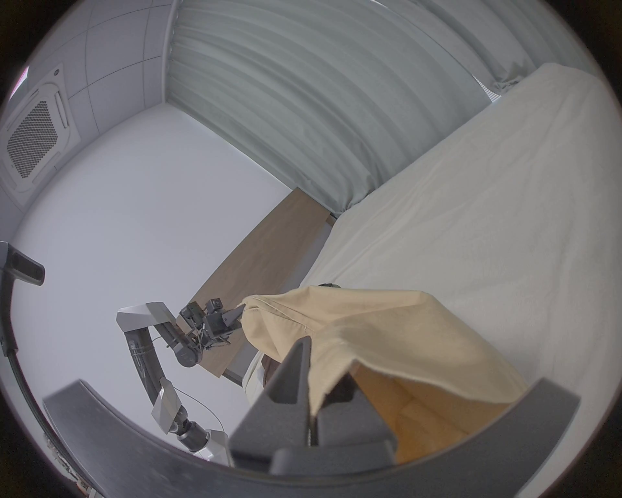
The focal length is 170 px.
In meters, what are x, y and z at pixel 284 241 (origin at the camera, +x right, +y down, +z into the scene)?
(-0.189, -0.058, 1.217)

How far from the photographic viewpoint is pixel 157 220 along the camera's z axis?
90.5 centimetres

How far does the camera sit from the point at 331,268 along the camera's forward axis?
0.838 meters

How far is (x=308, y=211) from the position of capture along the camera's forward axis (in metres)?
1.411

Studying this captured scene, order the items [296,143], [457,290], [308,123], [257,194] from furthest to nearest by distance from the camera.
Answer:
[257,194], [296,143], [308,123], [457,290]

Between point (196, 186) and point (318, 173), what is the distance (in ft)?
3.265

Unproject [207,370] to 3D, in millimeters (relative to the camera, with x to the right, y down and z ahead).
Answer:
(-572, 670, 707)

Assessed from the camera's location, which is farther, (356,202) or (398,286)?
(356,202)

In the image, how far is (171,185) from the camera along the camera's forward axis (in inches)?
40.24

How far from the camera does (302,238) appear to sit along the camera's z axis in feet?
4.245

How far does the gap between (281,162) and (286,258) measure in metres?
0.842

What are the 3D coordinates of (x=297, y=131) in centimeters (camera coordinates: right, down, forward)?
(-9.3, -86.9, 108.7)

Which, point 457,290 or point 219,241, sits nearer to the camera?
point 457,290

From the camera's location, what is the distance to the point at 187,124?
4.056ft

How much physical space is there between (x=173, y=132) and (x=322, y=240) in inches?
72.20

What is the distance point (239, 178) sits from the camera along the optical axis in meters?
1.324

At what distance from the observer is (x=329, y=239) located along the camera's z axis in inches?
49.83

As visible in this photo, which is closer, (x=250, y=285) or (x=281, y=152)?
(x=250, y=285)

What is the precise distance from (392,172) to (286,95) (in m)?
0.900

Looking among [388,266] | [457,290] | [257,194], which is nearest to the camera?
[457,290]

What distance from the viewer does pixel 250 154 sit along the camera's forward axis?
1392mm

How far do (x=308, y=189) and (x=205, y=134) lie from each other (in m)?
1.205

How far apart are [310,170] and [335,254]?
788 millimetres
